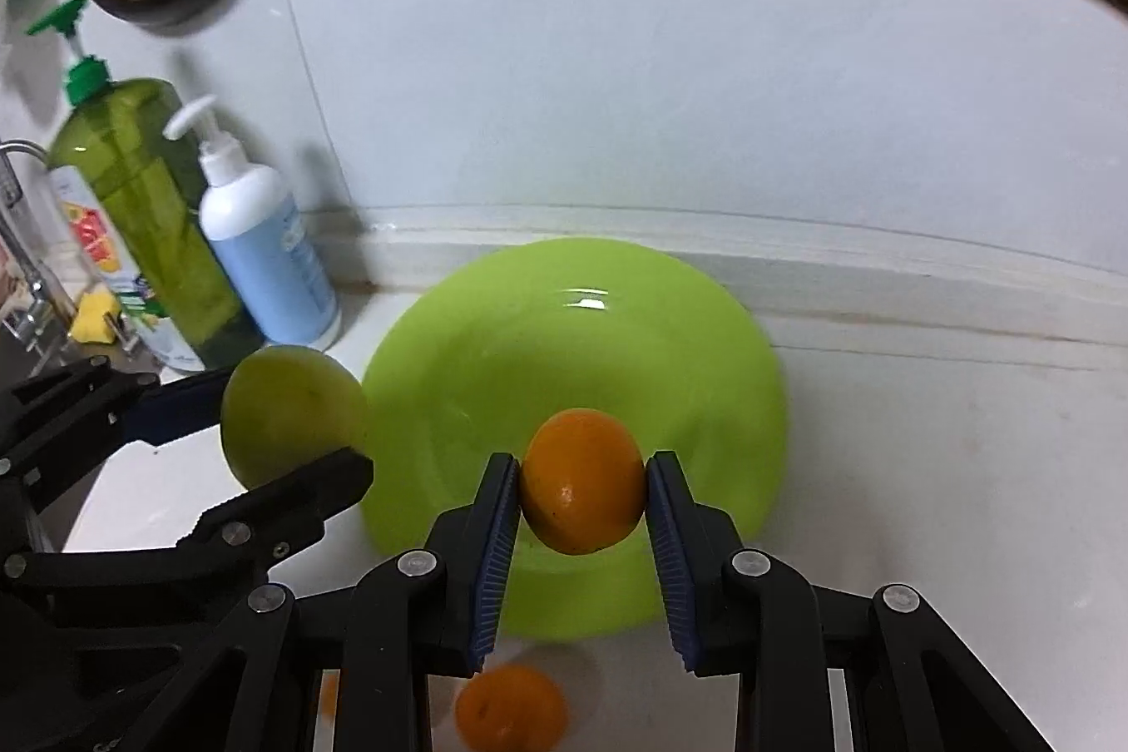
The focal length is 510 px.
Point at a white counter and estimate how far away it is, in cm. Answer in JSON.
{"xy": [948, 505], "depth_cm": 21.1}
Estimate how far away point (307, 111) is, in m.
0.281
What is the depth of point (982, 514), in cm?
20.2
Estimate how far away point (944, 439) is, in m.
0.239
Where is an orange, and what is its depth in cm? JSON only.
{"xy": [583, 480], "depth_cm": 10.7}
